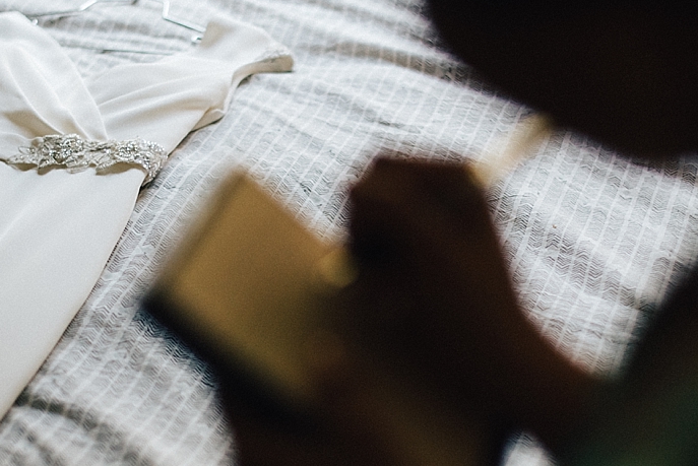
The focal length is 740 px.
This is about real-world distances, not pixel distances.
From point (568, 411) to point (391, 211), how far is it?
0.09m

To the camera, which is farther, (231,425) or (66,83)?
(66,83)

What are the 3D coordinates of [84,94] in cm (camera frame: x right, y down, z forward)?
(-40, -21, 112)

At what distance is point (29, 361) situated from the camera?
77cm

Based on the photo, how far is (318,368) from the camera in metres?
0.38

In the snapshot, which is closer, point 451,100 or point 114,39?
point 451,100

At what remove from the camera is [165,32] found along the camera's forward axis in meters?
1.28

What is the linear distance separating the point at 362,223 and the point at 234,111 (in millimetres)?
908

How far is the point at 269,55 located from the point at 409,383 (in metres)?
0.94

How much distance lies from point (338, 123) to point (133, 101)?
12.3 inches

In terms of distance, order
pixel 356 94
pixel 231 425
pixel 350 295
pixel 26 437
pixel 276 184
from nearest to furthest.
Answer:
pixel 350 295, pixel 231 425, pixel 26 437, pixel 276 184, pixel 356 94

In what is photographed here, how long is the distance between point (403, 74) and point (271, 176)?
1.02ft

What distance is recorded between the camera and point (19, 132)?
1.06m

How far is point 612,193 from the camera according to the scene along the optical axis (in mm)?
922

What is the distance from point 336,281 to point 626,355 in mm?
156

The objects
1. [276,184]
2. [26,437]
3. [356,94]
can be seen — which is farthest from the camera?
[356,94]

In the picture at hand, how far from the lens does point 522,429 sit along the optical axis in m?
0.25

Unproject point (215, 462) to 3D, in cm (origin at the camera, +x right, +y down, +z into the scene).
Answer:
(-12, 21, 68)

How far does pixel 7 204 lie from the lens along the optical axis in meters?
0.95

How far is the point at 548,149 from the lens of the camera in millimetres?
877

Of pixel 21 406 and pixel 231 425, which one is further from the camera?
pixel 21 406

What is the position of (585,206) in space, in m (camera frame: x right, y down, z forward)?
(0.29, -0.03, 0.91)

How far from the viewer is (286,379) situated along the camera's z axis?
39cm
